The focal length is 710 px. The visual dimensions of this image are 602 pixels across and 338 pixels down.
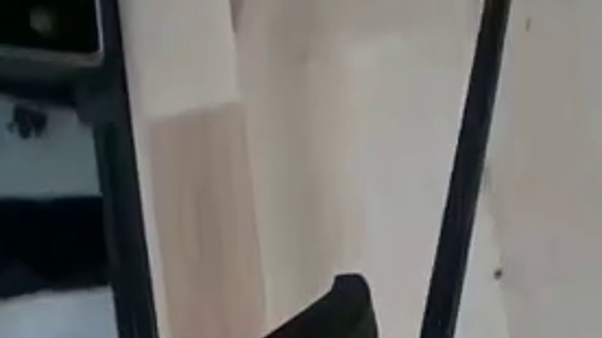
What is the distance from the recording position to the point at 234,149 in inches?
10.17

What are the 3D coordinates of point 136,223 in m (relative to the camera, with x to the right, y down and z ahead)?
(-0.060, 0.021, 0.287)

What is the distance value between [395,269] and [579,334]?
2.40 inches

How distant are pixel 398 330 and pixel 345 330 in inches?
5.72

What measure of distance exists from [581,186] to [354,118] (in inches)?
3.02

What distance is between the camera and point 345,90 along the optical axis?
0.231 meters

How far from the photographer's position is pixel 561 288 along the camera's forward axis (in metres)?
0.192

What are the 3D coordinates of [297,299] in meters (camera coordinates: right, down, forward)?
(0.000, 0.045, 0.245)

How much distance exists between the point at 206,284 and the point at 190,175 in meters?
0.040

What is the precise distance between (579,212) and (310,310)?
0.403 feet

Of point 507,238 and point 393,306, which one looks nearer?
point 507,238

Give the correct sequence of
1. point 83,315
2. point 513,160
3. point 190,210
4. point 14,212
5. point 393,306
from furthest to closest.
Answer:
point 83,315
point 14,212
point 190,210
point 393,306
point 513,160

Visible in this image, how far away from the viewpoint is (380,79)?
224 mm

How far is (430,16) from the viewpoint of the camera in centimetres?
21.3

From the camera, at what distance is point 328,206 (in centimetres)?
23.7

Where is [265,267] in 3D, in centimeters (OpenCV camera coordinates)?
(-1.1, 3.4, 25.3)

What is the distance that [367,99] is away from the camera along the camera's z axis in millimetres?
227

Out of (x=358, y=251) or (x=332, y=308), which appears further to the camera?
(x=358, y=251)

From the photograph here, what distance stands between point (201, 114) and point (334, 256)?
7.3 cm

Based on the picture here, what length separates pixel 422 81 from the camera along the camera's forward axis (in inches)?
8.49

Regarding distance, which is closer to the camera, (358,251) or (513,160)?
(513,160)

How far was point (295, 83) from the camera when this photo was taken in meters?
0.243

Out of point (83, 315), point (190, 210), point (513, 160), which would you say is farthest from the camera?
point (83, 315)
